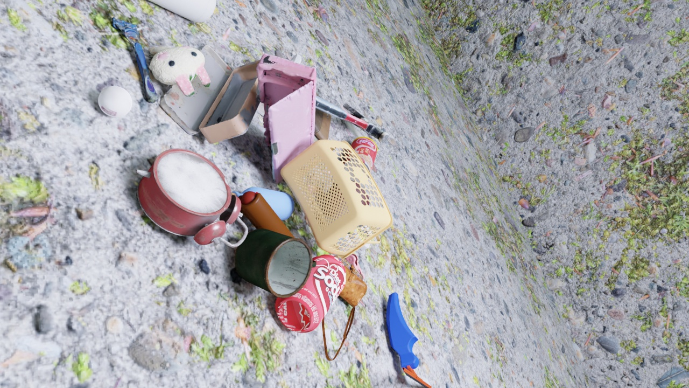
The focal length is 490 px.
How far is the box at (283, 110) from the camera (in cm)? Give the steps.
Edge pixels: (278, 57), (278, 182)
True size ≈ 20.6 cm
Apparent size = 182 − 57 = 125 px
Depth = focal length × true size ÷ apparent size = 490 × 20.6 ÷ 125 = 80.8 cm
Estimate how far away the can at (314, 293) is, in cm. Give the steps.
Edge pixels: (341, 261), (284, 325)
True size ≈ 13.7 cm
Apparent size = √((341 − 284)² + (325 − 261)²) = 86 px
Depth = focal length × true size ÷ apparent size = 490 × 13.7 ÷ 86 = 78.1 cm
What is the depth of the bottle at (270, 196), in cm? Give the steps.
Edge pixels: (232, 191), (285, 220)
True size ≈ 9.7 cm
Apparent size = √((285 − 232)² + (220 − 191)²) = 60 px
Depth = focal length × true size ÷ apparent size = 490 × 9.7 ÷ 60 = 79.2 cm
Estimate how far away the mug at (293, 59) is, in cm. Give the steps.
Edge pixels: (299, 54), (259, 114)
True size ≈ 14.1 cm
Apparent size = √((299 − 259)² + (114 − 54)²) = 72 px
Depth = focal length × true size ÷ apparent size = 490 × 14.1 ÷ 72 = 96.0 cm
